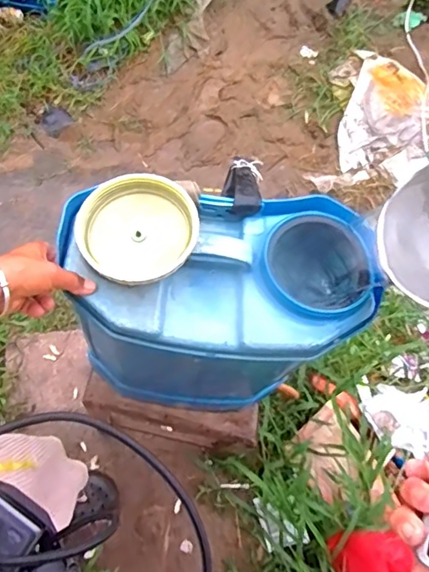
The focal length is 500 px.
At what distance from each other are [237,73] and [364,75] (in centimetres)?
52.2

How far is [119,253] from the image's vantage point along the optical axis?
559 mm

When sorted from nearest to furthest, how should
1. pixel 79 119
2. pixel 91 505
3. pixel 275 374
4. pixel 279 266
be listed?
pixel 279 266 → pixel 275 374 → pixel 91 505 → pixel 79 119

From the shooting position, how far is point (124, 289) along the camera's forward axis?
0.582 m

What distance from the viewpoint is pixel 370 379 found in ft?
5.033

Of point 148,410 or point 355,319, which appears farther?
point 148,410

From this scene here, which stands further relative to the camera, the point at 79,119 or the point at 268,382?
the point at 79,119

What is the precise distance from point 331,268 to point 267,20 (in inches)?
77.98

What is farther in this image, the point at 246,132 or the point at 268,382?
the point at 246,132

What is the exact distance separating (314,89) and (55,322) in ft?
4.783

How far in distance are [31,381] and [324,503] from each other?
0.842 meters

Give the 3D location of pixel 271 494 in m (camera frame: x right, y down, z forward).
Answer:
(0.131, 0.517, 1.378)

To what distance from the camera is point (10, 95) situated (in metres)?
1.856

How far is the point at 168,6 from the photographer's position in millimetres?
2042

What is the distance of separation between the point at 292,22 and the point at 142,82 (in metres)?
0.803

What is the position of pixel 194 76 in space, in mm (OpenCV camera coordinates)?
(-89, -914, 2075)

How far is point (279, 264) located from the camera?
0.681 metres

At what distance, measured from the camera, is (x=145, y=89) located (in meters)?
2.027

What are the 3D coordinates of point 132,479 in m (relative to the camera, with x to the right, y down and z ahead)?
(-0.241, 0.533, 1.457)

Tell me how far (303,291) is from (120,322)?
247 mm

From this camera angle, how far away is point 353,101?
2095mm

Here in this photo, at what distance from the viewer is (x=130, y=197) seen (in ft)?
1.916

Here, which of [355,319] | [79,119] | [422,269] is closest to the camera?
[422,269]
